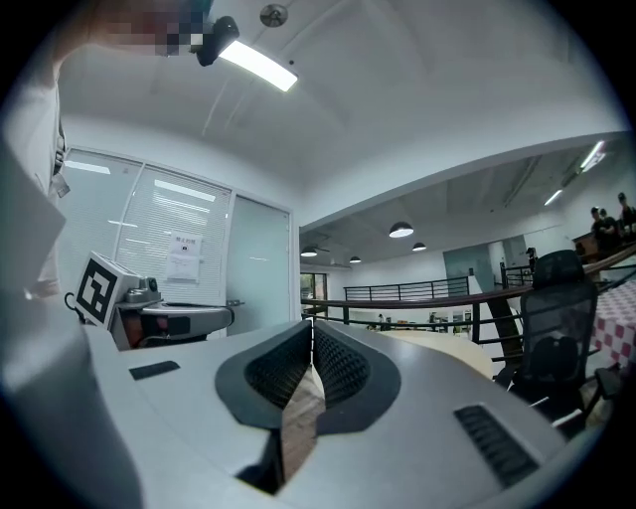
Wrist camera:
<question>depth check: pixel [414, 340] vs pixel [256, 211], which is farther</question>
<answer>pixel [256, 211]</answer>
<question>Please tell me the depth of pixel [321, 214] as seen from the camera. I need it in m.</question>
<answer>approximately 2.22 meters</answer>
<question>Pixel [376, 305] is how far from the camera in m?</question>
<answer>approximately 1.54 meters</answer>
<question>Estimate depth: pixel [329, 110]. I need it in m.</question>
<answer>approximately 1.80 meters</answer>
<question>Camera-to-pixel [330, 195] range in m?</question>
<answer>approximately 2.17 meters</answer>
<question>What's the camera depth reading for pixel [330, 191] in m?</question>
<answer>approximately 2.18 meters</answer>
